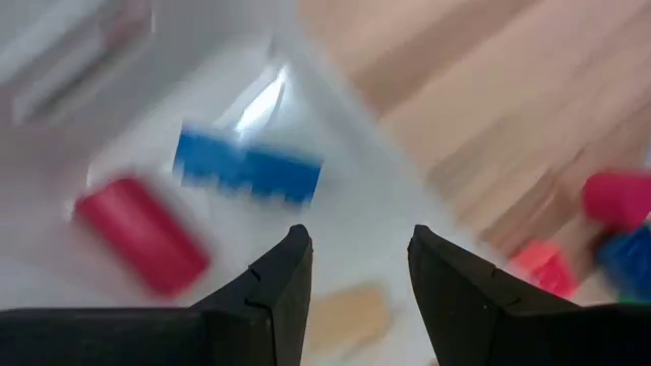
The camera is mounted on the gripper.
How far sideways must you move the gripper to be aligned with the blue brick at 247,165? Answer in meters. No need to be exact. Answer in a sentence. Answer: Measured left/right from the fingertips, the blue brick at 247,165 sits 0.05 meters to the left.
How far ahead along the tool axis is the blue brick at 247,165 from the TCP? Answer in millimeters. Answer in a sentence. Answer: For the fingertips to be even with the blue brick at 247,165, the arm must advance 47 millimeters.
